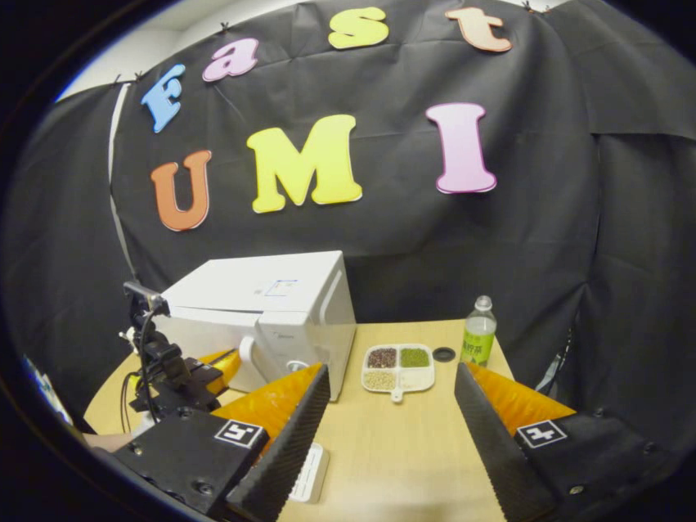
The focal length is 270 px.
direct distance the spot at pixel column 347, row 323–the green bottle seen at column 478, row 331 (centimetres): 31.5
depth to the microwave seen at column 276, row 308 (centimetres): 42.0
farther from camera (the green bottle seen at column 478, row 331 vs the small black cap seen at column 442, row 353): small black cap
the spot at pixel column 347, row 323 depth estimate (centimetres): 62.1
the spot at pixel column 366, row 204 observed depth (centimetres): 74.9
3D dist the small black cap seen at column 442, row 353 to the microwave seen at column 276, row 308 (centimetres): 39.5
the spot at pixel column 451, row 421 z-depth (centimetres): 36.6
